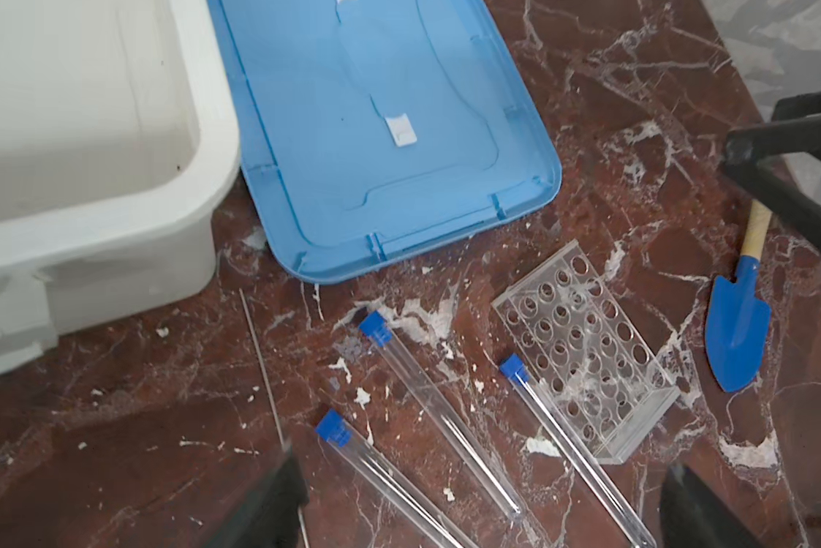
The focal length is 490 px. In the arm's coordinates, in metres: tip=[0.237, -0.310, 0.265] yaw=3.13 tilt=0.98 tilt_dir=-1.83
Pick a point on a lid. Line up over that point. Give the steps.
Lid: at (399, 153)
Where the gripper would land: (331, 489)
Error right in the picture ≈ 0.024 m
Error up in the picture ≈ 0.223 m
Picture right, in the arm's axes = (cos(yaw), sin(yaw)) = (cos(3.13), sin(3.13)) = (-1.000, 0.012)
Picture up, in the arm's axes = (-sin(yaw), cos(yaw)) = (-0.012, -1.000)
Move = error right · picture right + error up · picture up = 0.024 · (-1.000, 0.012) + 0.223 · (-0.012, -1.000) = (-0.027, -0.223) m
Target = tip + move = (0.237, -0.310) + (-0.027, -0.223) = (0.210, -0.533) m
Distance to move = √((-0.027)² + (-0.223)²) = 0.225 m
Already lined up (within 0.02 m)? 0.225 ≥ 0.02, so no
